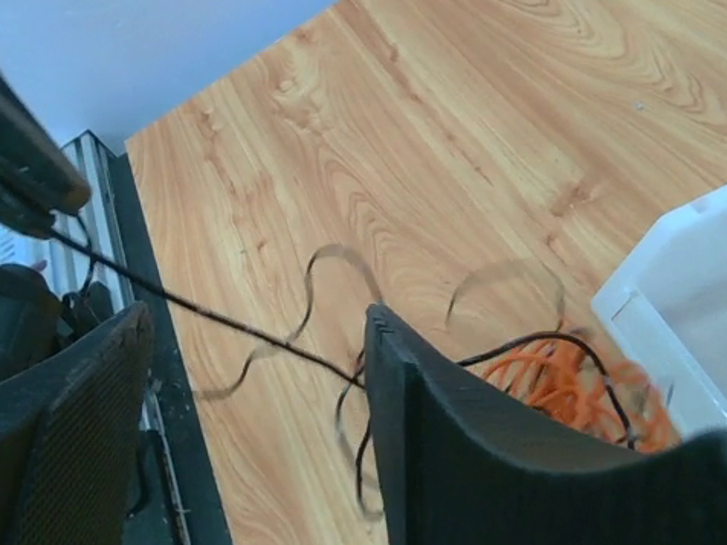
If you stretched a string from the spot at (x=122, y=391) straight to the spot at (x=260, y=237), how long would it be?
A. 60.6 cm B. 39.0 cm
B

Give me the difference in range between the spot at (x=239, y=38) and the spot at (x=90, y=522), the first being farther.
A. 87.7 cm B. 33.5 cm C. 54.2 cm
C

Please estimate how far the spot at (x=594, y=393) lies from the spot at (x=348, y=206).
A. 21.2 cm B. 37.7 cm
A

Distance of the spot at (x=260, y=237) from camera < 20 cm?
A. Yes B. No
B

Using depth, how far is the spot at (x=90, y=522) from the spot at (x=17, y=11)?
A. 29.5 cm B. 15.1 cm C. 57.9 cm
C

